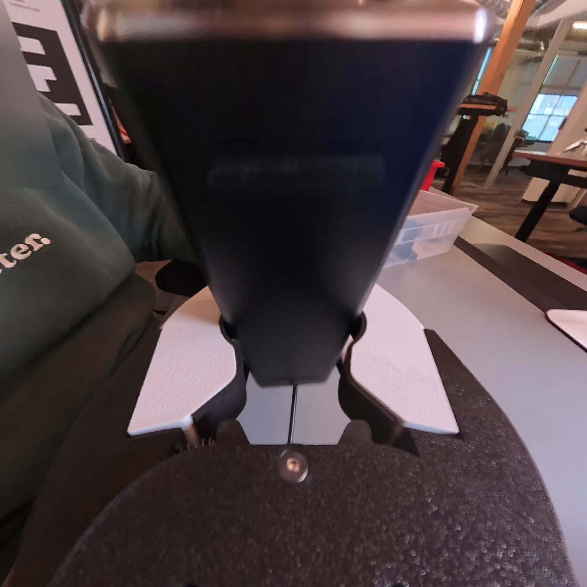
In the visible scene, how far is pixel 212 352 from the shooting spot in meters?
0.080

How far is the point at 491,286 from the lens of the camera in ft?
1.415

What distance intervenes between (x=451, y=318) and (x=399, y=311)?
1.038ft

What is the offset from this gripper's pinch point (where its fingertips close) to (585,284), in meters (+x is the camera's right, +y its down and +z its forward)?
(0.541, -0.008, 0.311)

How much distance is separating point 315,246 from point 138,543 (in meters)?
0.064

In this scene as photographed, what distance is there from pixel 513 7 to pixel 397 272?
16.434 feet

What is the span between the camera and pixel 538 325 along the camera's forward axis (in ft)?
1.150

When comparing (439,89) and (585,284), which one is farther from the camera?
(585,284)

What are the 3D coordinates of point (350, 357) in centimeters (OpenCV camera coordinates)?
(1.8, 2.0, 7.9)

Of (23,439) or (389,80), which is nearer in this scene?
(389,80)

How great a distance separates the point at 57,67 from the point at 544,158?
7.856 ft

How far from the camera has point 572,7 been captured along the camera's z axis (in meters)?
3.528

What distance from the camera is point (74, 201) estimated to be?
0.865 ft

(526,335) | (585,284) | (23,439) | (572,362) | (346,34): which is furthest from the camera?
(585,284)

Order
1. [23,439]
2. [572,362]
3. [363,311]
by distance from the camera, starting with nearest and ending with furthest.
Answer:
1. [363,311]
2. [23,439]
3. [572,362]

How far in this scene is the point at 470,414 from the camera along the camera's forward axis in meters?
0.063

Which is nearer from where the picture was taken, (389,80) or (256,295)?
(389,80)

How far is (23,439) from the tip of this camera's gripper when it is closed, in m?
0.205

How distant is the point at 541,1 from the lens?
3.459 metres

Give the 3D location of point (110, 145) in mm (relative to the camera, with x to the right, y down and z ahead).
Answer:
(-445, -359, 597)

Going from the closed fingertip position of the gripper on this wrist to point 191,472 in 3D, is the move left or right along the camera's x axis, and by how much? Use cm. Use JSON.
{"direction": "left", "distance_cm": 2.0}

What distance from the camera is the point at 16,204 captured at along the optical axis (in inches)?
7.99

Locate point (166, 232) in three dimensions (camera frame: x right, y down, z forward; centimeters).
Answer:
(-20.1, -9.7, 39.0)

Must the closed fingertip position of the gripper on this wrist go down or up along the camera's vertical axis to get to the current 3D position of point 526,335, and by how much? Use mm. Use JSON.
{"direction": "down", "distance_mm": 65}

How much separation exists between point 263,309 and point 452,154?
13.236 ft

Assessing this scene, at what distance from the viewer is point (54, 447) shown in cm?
17.1

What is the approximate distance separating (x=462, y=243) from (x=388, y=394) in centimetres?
65.9
